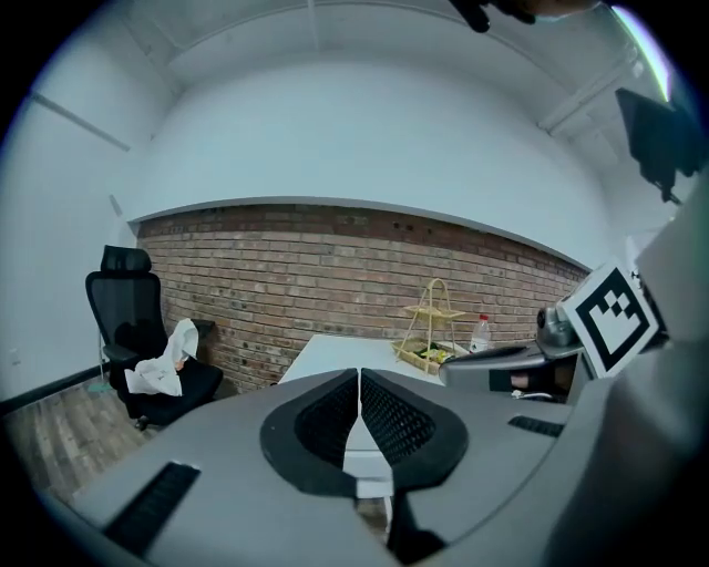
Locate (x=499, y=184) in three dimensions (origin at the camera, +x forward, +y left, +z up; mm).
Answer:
(683, -790, 580)

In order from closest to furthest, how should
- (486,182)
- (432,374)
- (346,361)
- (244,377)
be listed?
1. (432,374)
2. (346,361)
3. (486,182)
4. (244,377)

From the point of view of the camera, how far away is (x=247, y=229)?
80.2cm

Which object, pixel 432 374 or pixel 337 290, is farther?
pixel 337 290

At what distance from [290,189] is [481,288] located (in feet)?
3.694

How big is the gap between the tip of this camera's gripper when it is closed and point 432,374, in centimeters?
52.4

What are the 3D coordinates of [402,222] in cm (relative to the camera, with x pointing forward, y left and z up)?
(81.4, -23.1, 33.8)

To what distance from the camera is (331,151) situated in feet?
2.207

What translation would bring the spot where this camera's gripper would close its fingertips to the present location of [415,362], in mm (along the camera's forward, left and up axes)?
(442, -200, -214)

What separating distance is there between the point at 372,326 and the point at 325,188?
2.286ft

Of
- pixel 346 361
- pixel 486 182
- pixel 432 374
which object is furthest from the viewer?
pixel 486 182

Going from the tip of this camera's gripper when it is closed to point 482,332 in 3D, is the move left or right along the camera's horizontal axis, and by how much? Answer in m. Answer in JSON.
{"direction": "right", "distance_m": 0.430}

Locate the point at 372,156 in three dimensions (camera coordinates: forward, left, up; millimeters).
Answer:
(676, -72, 623)

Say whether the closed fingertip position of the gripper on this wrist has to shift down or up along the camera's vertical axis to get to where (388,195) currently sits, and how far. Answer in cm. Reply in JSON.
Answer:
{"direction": "up", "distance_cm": 46.5}

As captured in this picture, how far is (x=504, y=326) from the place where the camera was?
849mm

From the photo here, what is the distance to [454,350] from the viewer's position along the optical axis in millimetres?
600

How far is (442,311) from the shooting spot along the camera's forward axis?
61.1 centimetres

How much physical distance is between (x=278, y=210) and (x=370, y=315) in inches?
28.86

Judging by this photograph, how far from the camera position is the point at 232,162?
26.21 inches

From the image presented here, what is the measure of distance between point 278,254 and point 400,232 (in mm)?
636

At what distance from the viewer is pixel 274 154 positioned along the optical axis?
2.196 ft

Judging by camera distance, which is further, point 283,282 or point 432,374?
point 283,282

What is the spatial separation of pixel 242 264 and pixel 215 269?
7.89 inches

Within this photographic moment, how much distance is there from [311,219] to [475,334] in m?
0.884

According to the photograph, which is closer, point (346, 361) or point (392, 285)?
point (346, 361)

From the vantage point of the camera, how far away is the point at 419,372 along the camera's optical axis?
20.66 inches

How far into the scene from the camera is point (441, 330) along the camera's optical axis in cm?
84.6
